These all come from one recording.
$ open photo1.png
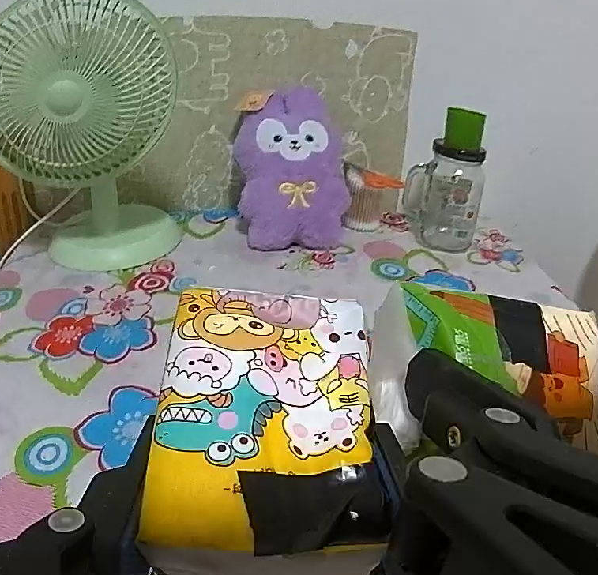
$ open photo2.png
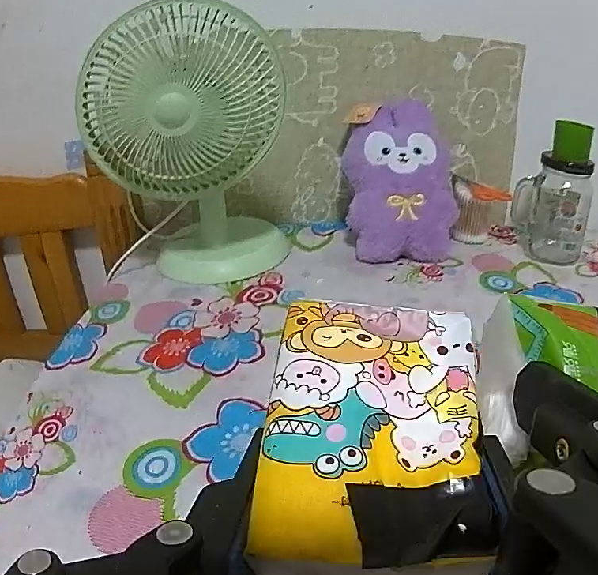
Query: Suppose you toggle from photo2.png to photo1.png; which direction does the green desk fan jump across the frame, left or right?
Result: Left
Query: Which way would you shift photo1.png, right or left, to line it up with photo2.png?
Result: Right
